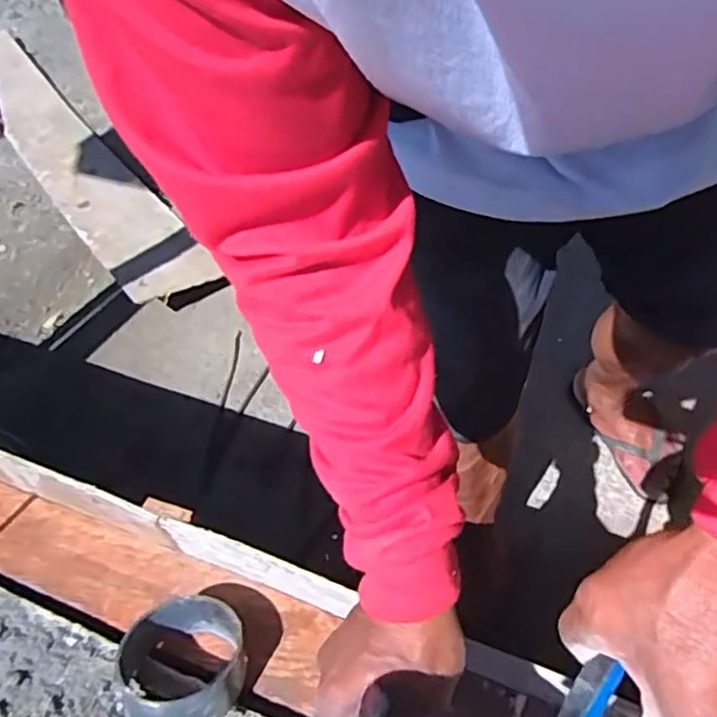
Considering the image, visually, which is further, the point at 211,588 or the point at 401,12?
the point at 211,588

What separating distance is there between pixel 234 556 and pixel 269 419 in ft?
2.11

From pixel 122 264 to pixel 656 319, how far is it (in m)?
1.18

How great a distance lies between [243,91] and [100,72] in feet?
0.23

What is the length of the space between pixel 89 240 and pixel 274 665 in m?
1.25

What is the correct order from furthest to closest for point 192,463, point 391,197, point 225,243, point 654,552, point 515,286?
point 192,463 → point 515,286 → point 391,197 → point 225,243 → point 654,552

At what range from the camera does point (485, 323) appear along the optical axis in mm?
552

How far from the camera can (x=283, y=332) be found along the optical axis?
337 mm

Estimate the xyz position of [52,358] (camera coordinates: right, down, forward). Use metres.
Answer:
(-0.590, -0.007, 1.380)

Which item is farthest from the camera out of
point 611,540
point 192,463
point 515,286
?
point 192,463

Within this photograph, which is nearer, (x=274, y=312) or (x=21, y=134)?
(x=274, y=312)

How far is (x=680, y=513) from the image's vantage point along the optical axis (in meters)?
0.95

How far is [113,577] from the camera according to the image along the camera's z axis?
24.23 inches

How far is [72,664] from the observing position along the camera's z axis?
0.56 meters

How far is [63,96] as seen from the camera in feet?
7.17

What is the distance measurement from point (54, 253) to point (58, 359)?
398 millimetres

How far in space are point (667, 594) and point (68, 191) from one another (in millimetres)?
1841

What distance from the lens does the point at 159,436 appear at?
47.29 inches

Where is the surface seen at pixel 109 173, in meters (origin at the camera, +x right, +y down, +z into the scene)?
(-0.650, -0.502, 1.827)

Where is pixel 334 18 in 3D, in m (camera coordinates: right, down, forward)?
(-0.007, -0.123, 0.234)

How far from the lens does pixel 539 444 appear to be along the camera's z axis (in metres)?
1.06

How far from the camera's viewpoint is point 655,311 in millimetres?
617

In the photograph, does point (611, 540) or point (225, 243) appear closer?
point (225, 243)
